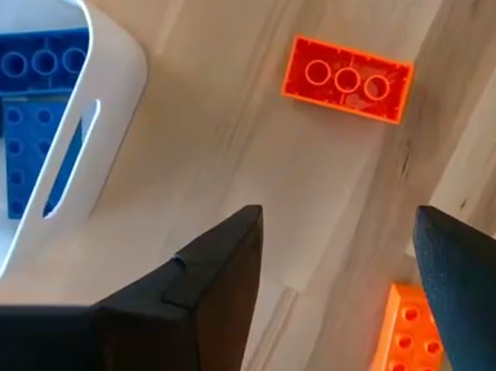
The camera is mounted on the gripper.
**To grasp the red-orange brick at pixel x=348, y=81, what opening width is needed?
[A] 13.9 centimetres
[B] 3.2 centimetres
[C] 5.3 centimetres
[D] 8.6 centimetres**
B

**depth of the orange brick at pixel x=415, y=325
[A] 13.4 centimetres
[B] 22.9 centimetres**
B

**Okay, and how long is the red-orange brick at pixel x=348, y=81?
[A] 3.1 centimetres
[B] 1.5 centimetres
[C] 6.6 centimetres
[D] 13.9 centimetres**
C

